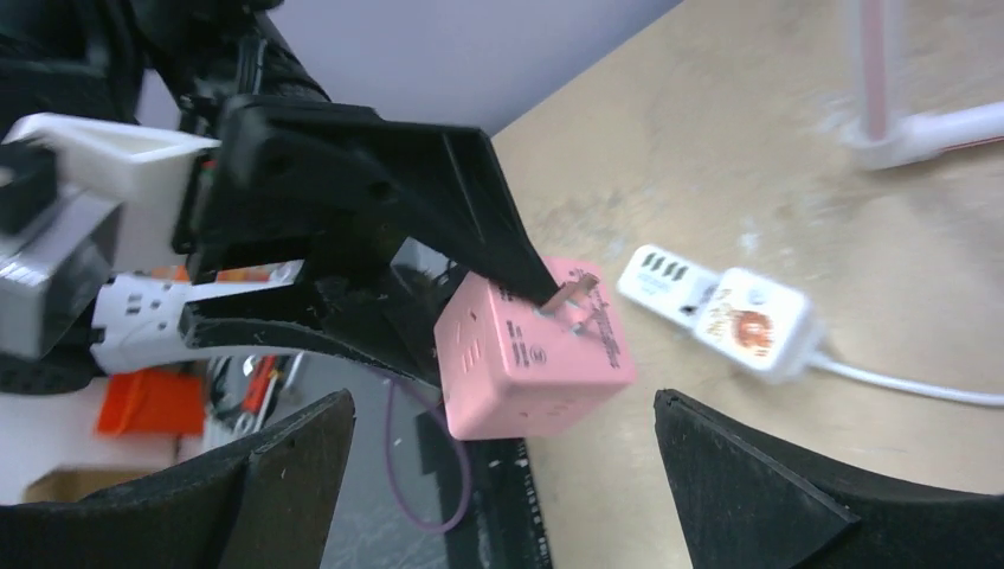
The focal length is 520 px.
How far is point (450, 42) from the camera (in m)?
0.578
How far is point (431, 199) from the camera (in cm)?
18.3
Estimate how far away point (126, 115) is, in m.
0.203
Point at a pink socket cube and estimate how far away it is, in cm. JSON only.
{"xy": [532, 372], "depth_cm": 18.2}
